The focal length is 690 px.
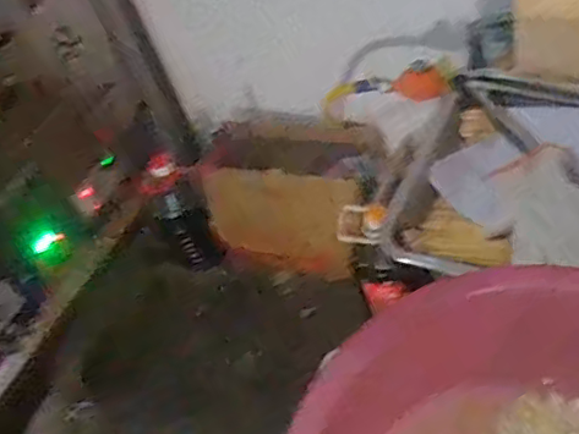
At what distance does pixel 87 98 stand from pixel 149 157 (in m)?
0.21

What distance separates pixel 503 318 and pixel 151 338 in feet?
4.45

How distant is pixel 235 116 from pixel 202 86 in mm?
112

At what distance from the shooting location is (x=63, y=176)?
164.2 centimetres

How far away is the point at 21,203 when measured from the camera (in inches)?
62.29

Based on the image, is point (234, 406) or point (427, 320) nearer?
point (427, 320)

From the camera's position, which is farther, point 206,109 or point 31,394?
point 206,109

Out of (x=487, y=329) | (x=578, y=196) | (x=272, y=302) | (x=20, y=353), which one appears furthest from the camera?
(x=272, y=302)

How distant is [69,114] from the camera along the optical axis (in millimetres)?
1641

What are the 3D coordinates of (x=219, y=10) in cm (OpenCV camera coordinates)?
(-16.3, -48.5, 165.5)

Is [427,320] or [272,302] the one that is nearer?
[427,320]

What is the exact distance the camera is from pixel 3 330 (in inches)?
60.13

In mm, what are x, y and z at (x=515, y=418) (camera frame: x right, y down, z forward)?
(161, 143, 483)

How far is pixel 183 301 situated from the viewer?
176.9 centimetres

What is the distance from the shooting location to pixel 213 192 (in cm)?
170.8

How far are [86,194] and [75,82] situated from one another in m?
0.26

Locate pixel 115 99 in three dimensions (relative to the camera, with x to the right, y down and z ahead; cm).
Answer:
(-41.9, -28.4, 170.9)

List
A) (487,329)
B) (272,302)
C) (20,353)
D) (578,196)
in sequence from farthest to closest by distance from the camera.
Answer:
1. (272,302)
2. (20,353)
3. (578,196)
4. (487,329)

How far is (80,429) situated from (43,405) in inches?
4.01

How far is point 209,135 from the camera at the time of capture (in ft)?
6.04

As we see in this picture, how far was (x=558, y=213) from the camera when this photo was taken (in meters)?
0.66

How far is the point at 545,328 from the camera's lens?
488 mm

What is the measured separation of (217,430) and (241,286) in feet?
1.19
